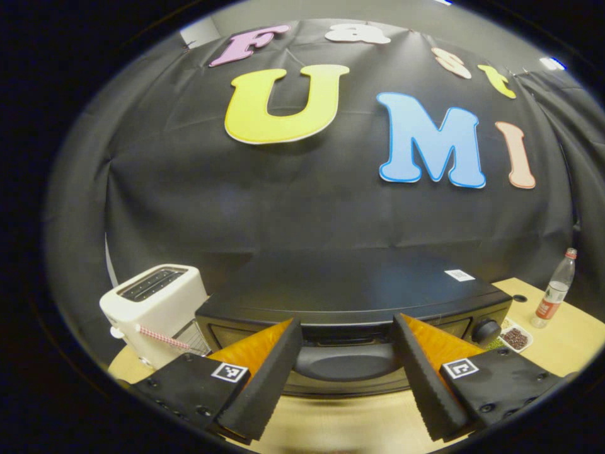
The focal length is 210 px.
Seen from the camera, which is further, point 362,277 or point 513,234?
point 513,234

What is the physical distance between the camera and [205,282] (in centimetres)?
52.4

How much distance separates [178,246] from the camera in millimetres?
504

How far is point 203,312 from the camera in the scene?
170 millimetres

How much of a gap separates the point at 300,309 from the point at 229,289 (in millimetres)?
100

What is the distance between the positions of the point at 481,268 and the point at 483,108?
2.202 feet

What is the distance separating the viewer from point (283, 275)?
0.273m

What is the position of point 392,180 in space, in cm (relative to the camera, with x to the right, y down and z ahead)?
(21.2, -13.0, 43.6)

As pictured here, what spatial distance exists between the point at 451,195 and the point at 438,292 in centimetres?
39.3

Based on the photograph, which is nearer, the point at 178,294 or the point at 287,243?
the point at 178,294

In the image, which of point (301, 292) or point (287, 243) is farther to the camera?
point (287, 243)

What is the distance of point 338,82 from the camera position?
1.398 feet

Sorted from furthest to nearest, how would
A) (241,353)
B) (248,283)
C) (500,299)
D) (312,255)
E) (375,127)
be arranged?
(375,127), (312,255), (248,283), (500,299), (241,353)

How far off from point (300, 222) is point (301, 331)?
344 millimetres

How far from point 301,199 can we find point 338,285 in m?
0.280

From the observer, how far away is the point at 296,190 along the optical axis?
0.457 m

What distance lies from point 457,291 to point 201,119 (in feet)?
2.338

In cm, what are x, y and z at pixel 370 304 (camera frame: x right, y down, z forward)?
(6.4, 8.8, 17.6)

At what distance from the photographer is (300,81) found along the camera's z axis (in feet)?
1.459

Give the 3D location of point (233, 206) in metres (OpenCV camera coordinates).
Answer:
(-0.170, -0.056, 0.471)

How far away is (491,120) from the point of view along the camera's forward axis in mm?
376

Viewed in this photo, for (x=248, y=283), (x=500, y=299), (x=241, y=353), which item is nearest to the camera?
(x=241, y=353)

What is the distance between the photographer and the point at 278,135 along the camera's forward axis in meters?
0.430
